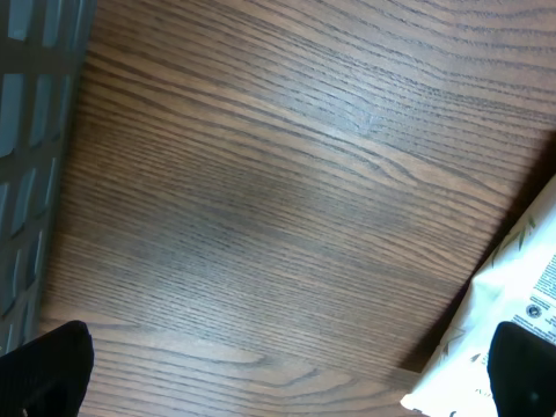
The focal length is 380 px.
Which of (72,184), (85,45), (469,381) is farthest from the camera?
(469,381)

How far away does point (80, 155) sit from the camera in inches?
8.63

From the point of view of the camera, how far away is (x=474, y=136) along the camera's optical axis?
0.231 meters

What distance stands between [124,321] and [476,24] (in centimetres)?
28.5

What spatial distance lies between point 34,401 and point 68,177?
0.172m

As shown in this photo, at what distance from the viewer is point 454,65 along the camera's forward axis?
21.9cm

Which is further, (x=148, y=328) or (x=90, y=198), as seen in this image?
(x=148, y=328)

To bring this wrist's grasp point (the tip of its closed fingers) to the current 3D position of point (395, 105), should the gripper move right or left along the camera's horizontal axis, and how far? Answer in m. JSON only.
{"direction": "right", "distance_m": 0.069}

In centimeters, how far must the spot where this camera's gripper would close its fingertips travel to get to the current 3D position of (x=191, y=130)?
15.6

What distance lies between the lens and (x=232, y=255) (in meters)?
0.243

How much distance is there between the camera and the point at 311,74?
215mm

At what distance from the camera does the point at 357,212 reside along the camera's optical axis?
24.0 cm

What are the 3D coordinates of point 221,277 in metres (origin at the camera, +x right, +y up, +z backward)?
(-0.037, -0.045, -0.247)

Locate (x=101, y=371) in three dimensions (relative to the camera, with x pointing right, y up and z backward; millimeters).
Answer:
(-123, -113, -261)

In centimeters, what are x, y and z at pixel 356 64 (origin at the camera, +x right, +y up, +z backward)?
(4.5, 8.3, -21.5)

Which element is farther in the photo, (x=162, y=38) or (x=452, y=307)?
(x=452, y=307)

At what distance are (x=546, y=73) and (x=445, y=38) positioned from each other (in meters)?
0.069

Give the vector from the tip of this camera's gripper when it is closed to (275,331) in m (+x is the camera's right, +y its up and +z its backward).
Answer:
(-0.003, -0.052, -0.166)

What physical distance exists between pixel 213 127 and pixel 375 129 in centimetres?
9.7

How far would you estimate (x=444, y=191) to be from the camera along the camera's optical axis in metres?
0.240

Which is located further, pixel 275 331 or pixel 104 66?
pixel 275 331

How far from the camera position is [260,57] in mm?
211

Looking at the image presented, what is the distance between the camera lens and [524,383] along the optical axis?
7.4 centimetres

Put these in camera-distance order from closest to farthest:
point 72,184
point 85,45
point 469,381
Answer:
point 85,45 < point 72,184 < point 469,381

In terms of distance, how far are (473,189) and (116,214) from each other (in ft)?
0.742

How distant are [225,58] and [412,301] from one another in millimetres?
201

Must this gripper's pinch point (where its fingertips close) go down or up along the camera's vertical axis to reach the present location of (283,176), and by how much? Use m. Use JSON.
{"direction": "up", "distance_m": 0.053}
